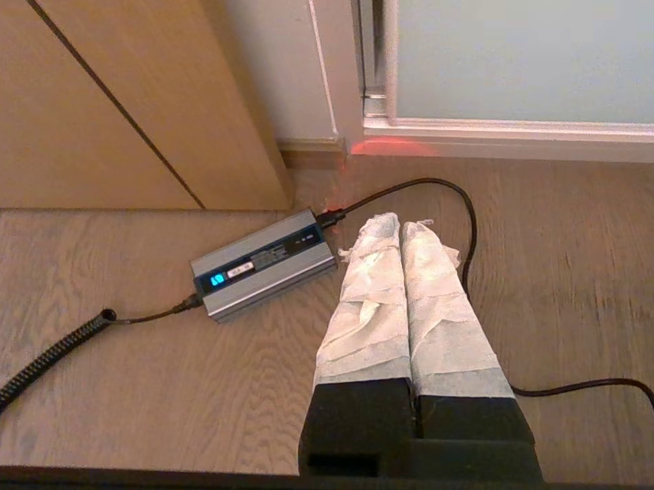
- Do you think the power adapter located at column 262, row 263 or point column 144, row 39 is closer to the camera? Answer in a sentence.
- That's point column 144, row 39.
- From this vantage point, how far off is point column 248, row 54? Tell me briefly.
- About 64.8 centimetres.
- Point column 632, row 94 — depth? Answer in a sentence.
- I'd say 68.2 centimetres.
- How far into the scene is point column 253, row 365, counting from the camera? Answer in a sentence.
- Point column 253, row 365 sits about 74.5 centimetres away.
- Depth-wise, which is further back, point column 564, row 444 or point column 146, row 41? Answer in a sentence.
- Point column 564, row 444 is the more distant one.
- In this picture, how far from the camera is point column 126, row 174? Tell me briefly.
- 73.6 centimetres or so.
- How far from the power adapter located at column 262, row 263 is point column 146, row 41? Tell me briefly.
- Roughly 37.8 centimetres.
